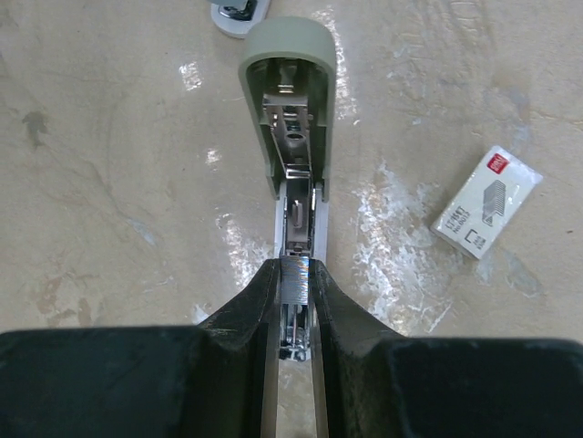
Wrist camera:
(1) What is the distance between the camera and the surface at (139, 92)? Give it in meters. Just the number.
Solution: 0.212
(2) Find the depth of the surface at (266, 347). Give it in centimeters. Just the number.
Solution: 7.6
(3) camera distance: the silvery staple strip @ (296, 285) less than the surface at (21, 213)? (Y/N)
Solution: Y
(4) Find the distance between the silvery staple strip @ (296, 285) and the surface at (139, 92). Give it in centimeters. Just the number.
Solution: 14.9
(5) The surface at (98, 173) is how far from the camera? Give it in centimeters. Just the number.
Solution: 21.7
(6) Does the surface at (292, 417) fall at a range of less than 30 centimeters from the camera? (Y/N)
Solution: Y
